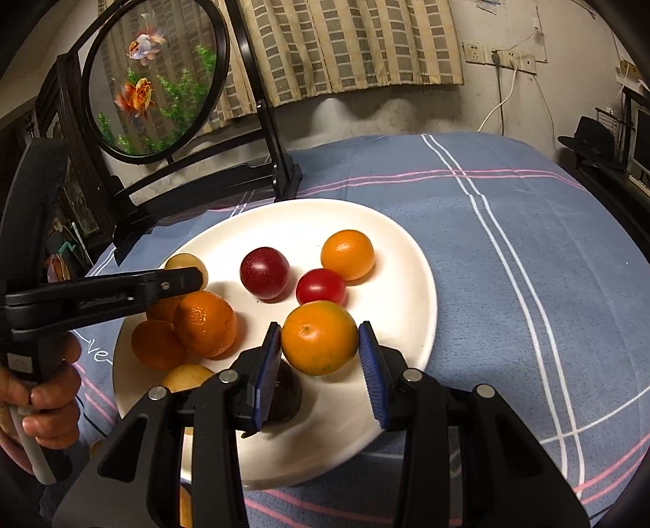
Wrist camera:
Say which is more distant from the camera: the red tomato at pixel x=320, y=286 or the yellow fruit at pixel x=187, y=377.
The red tomato

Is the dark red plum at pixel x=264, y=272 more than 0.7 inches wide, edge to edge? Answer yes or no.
Yes

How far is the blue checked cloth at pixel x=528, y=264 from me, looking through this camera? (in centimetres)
14.4 centimetres

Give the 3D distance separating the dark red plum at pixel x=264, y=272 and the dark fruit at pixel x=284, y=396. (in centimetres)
9.1 centimetres

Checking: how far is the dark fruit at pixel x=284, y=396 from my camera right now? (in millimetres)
113 millimetres

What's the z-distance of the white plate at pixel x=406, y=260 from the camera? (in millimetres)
162 millimetres

